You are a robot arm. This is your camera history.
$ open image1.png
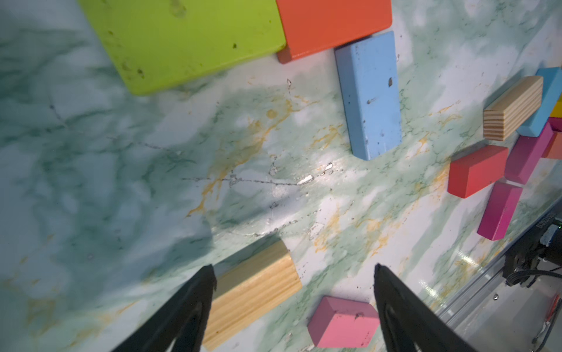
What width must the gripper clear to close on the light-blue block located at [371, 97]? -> 3.1 centimetres.
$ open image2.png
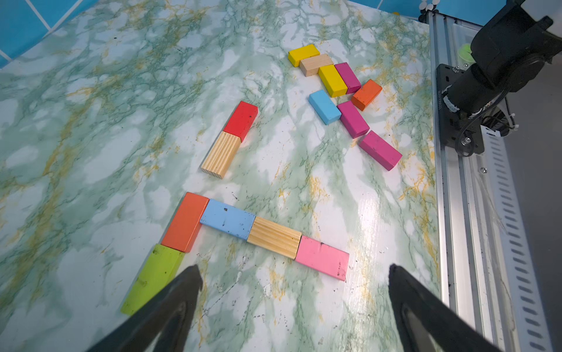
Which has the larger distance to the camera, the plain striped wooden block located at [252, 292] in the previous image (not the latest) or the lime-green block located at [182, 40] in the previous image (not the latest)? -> The plain striped wooden block.
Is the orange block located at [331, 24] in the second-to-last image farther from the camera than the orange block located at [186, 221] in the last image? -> Nope.
